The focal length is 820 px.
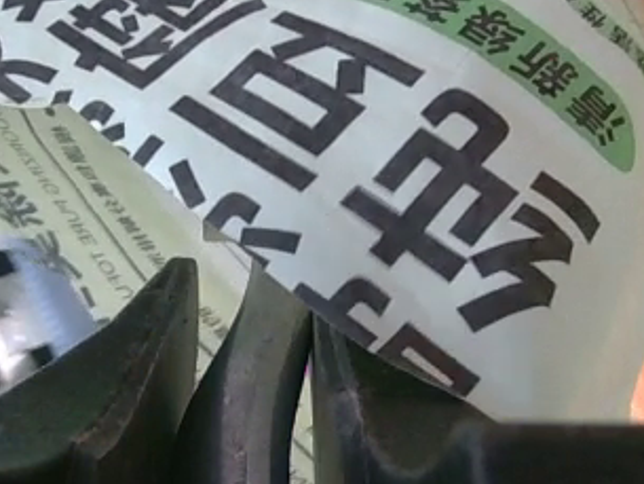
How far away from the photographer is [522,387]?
98mm

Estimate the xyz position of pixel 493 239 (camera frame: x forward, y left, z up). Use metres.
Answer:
(0.103, -0.021, 0.000)

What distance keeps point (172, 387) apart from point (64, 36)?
5.6 centimetres

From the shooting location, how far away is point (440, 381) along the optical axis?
94mm

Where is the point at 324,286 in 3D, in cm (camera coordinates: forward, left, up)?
(9.9, 0.0, -0.5)

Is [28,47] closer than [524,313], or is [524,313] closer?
[524,313]

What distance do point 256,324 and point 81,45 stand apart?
0.050 meters

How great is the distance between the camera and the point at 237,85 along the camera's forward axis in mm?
113

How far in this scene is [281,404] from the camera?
10.9cm

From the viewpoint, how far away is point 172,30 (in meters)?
0.123

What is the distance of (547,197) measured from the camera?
108mm

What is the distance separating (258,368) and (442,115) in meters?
0.042

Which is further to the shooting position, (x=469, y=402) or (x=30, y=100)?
(x=30, y=100)

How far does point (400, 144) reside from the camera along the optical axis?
10.7 cm

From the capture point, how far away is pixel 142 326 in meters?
0.110

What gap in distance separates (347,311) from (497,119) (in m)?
0.034

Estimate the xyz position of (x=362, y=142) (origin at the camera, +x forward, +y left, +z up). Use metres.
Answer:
(0.107, -0.005, 0.013)

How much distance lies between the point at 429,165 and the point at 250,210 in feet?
0.078

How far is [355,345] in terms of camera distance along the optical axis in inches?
4.04

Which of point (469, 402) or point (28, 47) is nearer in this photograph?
point (469, 402)

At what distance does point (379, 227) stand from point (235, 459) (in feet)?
0.109
